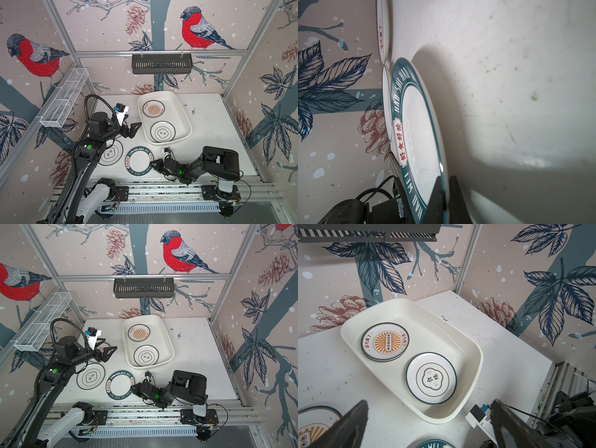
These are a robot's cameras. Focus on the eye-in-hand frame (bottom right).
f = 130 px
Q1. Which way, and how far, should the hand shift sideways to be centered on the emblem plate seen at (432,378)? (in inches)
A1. right 0.6

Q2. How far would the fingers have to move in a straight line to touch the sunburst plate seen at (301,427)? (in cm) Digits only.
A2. 42.0

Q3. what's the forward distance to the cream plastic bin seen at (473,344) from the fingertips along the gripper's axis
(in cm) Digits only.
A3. 34.7

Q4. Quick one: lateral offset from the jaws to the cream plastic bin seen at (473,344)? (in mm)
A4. right 176

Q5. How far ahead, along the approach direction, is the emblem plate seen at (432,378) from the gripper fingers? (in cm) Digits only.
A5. 27.5

